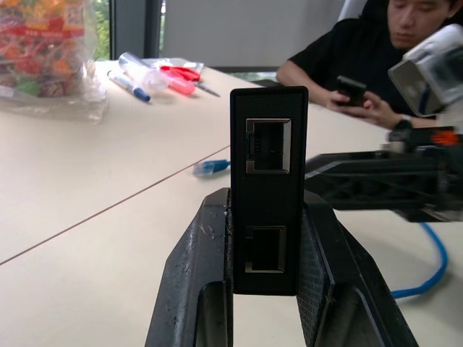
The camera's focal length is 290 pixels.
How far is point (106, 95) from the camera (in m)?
0.461
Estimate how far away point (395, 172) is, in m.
0.145
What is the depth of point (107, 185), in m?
0.264
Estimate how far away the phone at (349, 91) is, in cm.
73.0
